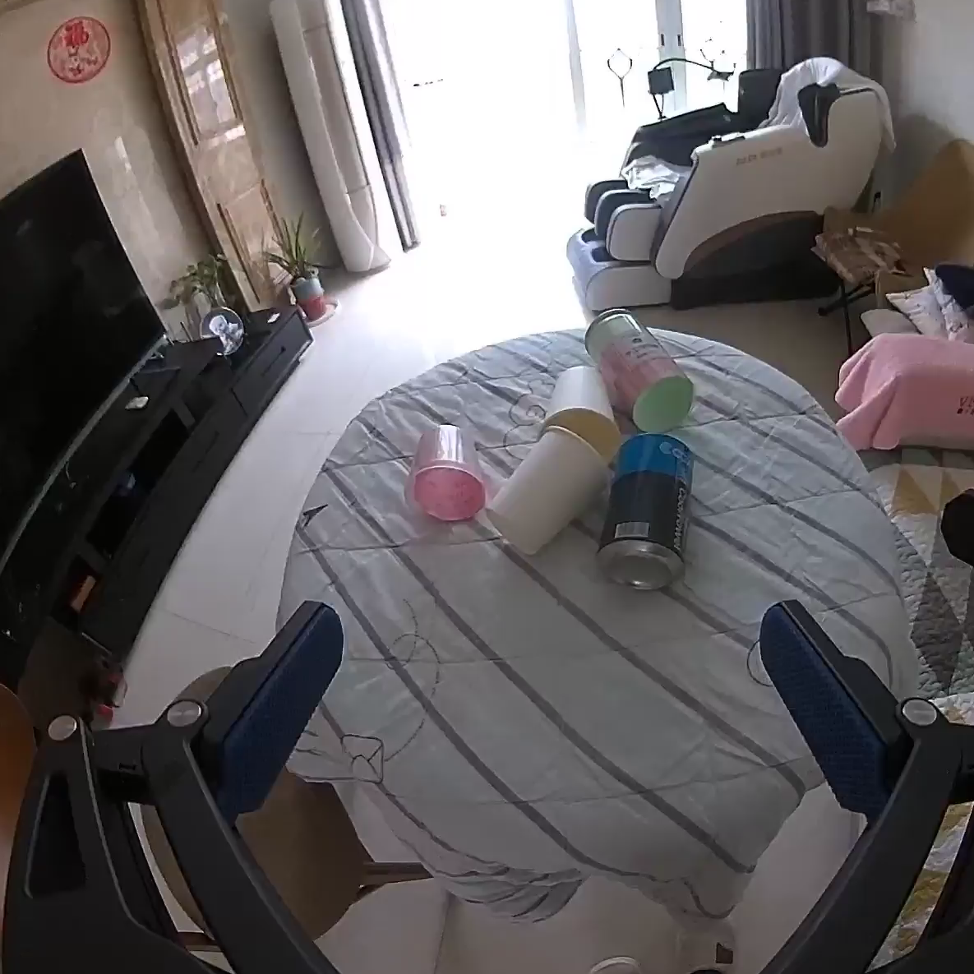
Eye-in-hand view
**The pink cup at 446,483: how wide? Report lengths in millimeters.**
63 millimeters.

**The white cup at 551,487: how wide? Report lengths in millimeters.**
60 millimeters.

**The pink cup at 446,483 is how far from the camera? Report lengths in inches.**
16.6 inches.

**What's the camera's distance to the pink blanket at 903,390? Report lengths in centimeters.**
75.0 centimeters.

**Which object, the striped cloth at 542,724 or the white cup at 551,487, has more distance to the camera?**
The white cup.

